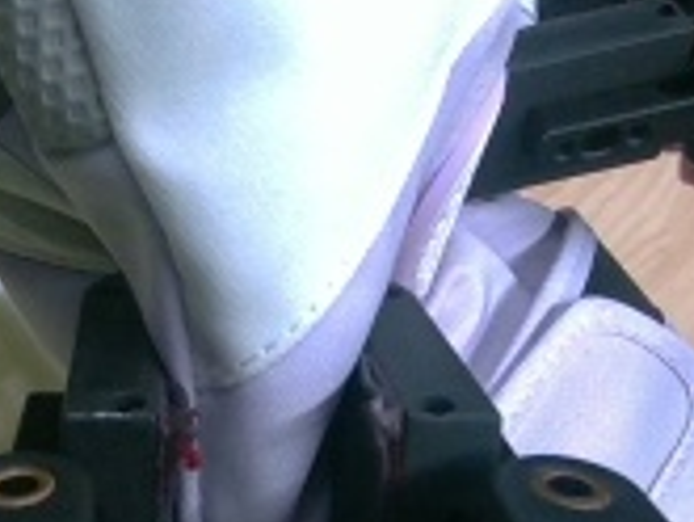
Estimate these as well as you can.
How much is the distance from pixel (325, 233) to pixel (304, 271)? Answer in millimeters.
4 mm.
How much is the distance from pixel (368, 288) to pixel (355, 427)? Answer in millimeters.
13 mm.
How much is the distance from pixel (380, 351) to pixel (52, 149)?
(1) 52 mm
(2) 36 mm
2
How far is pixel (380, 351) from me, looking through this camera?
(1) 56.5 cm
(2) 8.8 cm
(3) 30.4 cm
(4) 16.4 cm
2
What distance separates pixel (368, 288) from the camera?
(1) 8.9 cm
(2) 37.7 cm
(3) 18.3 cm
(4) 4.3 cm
1
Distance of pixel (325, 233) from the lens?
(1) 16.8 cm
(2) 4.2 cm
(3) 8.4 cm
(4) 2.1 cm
3
